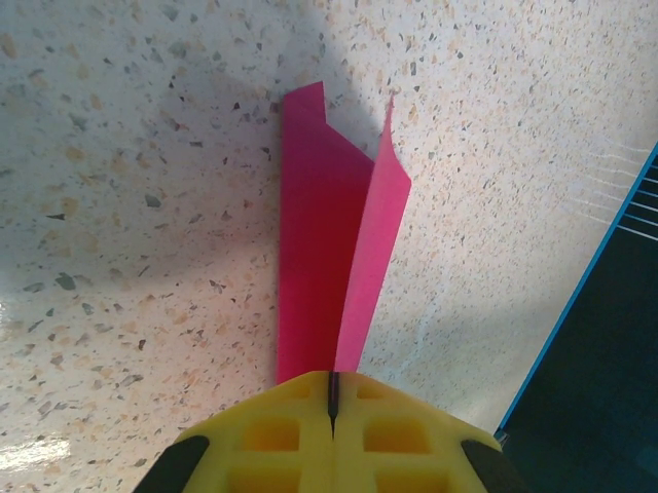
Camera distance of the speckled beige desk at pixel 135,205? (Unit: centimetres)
9.5 cm from the camera.
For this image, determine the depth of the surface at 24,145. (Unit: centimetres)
Approximately 7.6 cm.
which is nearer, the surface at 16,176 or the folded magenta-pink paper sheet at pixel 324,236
That would be the surface at 16,176.
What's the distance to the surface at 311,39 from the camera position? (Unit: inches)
Roughly 4.2 in.
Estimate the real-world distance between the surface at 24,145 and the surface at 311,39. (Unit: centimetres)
Around 7.2 cm, point to point.
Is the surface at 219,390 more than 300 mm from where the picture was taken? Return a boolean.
False
